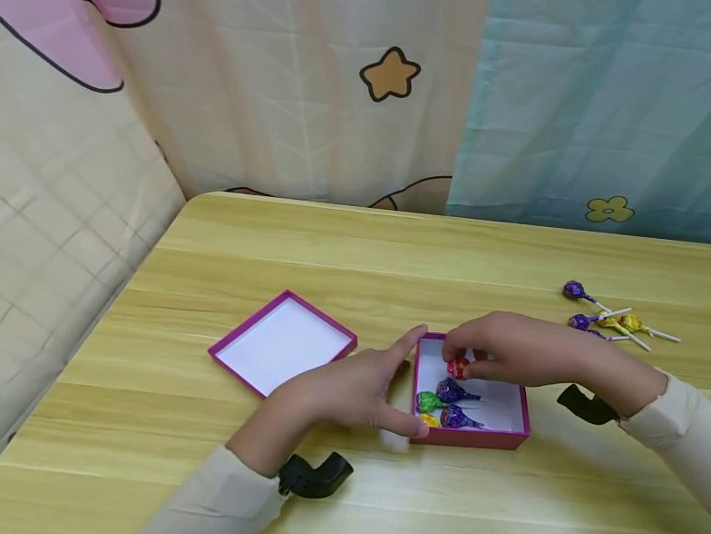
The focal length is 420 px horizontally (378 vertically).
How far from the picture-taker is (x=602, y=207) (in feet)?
2.284

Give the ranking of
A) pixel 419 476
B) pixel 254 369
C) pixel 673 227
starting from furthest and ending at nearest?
1. pixel 673 227
2. pixel 254 369
3. pixel 419 476

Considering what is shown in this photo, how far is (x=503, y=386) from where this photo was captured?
1.626 ft

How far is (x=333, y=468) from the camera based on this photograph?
392 mm

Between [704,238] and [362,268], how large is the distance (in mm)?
670

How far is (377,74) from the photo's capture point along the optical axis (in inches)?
21.90

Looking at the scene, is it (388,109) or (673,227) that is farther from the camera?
(673,227)

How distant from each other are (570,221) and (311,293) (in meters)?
0.493

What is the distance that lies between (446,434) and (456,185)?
41.0 cm

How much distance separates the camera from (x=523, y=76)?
50.3 cm

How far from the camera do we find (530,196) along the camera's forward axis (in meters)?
0.692

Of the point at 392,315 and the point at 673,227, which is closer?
the point at 392,315

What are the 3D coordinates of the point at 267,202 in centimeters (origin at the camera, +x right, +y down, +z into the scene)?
(-14.3, -11.9, 72.5)

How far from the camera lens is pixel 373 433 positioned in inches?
18.79

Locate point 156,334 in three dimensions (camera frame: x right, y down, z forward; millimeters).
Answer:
(-236, 88, 560)

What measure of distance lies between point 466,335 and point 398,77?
40.2cm

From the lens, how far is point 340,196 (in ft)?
2.462

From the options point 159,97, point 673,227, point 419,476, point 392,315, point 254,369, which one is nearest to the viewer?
point 419,476

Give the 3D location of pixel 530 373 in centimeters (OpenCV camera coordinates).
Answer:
(15.5, 10.5, 35.9)

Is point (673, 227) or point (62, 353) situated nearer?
point (62, 353)

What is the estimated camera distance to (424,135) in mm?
642

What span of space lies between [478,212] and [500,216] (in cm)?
5.0

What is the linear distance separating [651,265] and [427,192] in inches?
15.31
